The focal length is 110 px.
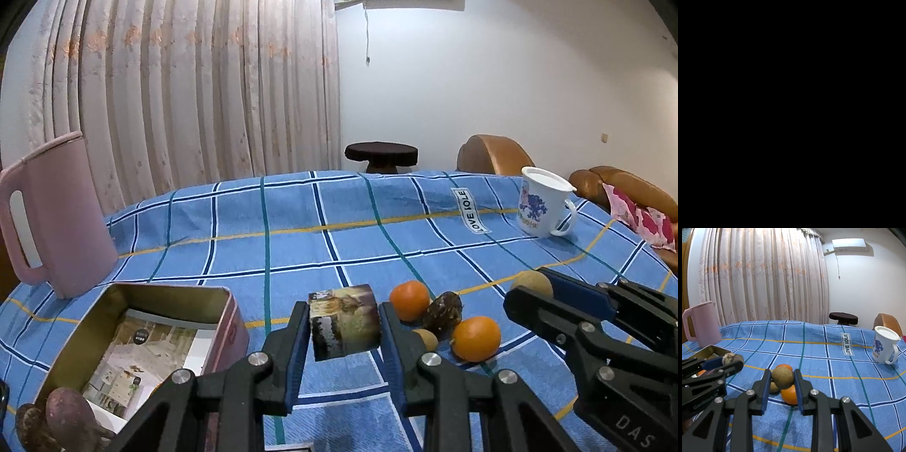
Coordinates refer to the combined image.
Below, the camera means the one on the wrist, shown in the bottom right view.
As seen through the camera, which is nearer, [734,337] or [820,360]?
[820,360]

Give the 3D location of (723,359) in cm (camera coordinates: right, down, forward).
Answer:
(-11.9, 3.1, 14.8)

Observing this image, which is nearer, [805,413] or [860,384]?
[805,413]

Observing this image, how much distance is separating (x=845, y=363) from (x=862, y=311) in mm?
2405

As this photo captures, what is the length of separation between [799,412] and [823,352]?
0.700ft

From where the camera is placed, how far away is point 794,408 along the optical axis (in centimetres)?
15.6

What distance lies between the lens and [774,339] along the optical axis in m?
0.41

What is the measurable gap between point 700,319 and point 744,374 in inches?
14.54

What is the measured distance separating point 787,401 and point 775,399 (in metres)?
0.03

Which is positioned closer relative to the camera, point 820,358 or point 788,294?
point 820,358

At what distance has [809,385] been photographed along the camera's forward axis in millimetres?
86

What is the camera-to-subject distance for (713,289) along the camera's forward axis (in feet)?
2.39

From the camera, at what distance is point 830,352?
322mm

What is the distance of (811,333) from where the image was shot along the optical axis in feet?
1.25

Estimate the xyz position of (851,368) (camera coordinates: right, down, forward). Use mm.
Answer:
(158, 72, 247)

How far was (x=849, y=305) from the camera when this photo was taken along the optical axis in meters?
2.17

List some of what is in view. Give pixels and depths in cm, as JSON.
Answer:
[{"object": "round brown-green fruit", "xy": [782, 377], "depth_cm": 10.6}]

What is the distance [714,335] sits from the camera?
410 mm
